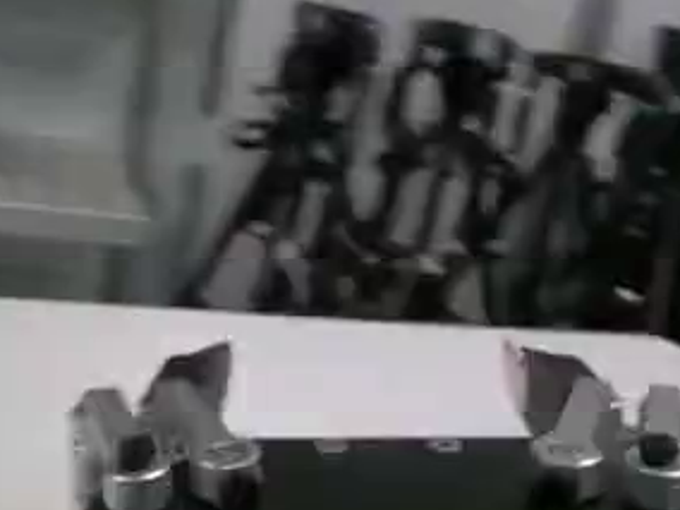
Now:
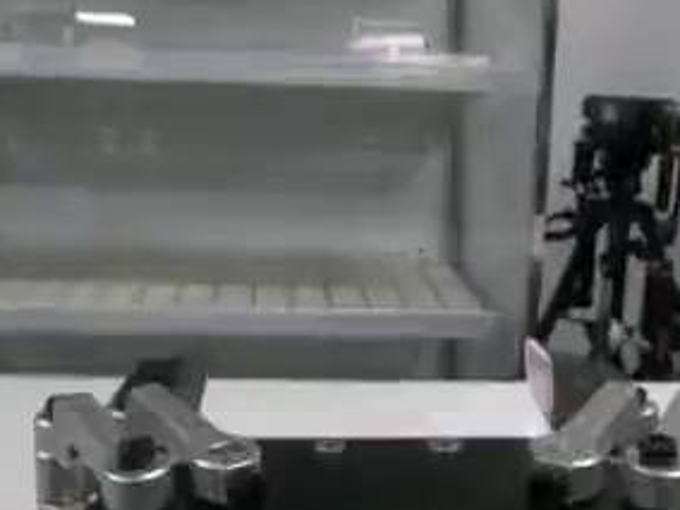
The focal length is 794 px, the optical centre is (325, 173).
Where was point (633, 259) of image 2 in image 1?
[314, 178]
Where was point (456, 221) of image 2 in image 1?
[140, 114]
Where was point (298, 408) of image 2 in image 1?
out of view
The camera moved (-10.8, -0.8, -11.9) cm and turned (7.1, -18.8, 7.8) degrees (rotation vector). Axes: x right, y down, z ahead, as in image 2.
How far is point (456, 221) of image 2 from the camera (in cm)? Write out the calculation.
In image 1: (140, 114)
Lens distortion: small
With the camera's turn undone = (140, 114) rotated by (-7.1, 18.8, -7.8) degrees = (404, 221)
Shift in x = 404 - 456 = -52 px
Pixels from centre = 404 - 325 = 79 px
Depth = (focal length * move right - pixels from centre * move ahead) / shift = (794 * (-10.8) - 79 * (-11.9)) / (-52) = (-8575.2 - (-940.1)) / (-52) = -7635.1 / (-52) = 146.8 cm
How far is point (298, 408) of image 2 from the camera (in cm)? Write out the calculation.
In image 1: out of view, so can't triangulate
Depth ≈ 65.2 cm
